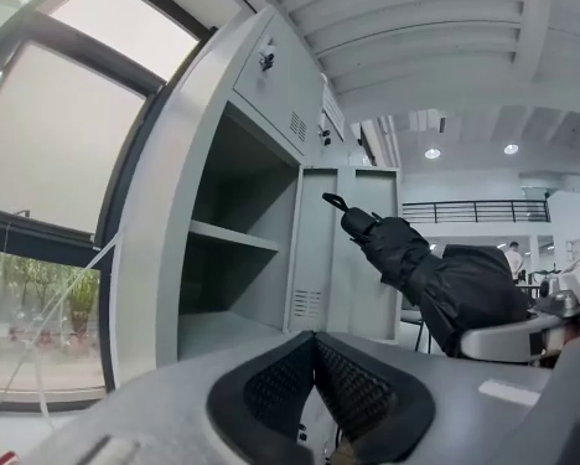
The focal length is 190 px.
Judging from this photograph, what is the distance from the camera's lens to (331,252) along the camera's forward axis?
41.9cm

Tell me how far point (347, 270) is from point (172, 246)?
1.091ft

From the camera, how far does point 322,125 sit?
0.598 m

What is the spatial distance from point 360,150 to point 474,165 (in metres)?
6.212

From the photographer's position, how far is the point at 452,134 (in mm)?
3541

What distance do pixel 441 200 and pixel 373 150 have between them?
112.72 inches

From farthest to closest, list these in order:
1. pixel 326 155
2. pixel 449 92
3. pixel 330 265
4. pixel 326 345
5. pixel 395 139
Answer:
pixel 395 139, pixel 449 92, pixel 326 155, pixel 330 265, pixel 326 345

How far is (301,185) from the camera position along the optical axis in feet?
1.560

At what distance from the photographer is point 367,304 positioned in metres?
0.374

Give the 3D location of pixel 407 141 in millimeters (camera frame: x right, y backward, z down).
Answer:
(3270, -4459, -2659)

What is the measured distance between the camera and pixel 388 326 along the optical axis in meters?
0.349

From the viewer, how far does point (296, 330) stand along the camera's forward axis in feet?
1.324

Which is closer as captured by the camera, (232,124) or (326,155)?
(232,124)

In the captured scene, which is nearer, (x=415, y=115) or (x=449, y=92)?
(x=449, y=92)

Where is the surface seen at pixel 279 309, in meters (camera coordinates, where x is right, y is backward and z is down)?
(-0.029, -0.445, 0.191)

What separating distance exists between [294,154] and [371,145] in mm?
5403

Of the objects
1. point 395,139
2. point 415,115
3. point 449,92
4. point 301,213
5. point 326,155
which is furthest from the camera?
point 395,139

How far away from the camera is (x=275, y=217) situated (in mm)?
521

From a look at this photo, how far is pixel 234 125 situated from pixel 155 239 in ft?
0.866

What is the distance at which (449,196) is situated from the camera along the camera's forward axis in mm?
4806

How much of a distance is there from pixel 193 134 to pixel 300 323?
1.382ft

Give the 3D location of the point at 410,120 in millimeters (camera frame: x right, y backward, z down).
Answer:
(3043, -3878, -2976)

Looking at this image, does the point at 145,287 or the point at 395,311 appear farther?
the point at 395,311
